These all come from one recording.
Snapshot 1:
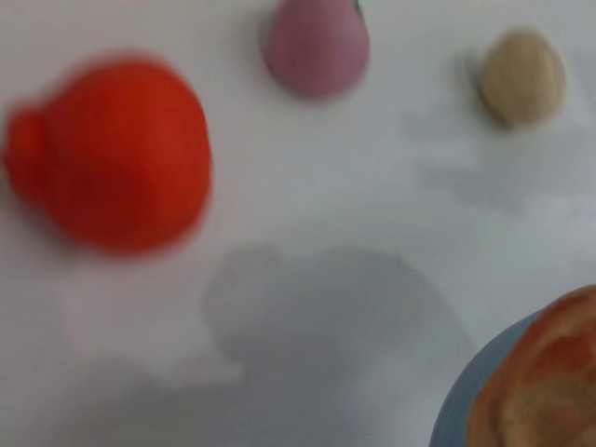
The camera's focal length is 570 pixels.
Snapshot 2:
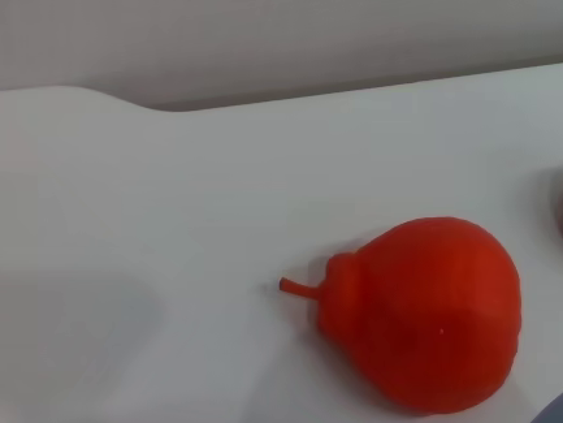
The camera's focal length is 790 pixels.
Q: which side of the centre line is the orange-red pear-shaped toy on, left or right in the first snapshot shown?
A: left
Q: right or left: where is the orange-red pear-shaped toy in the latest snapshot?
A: right
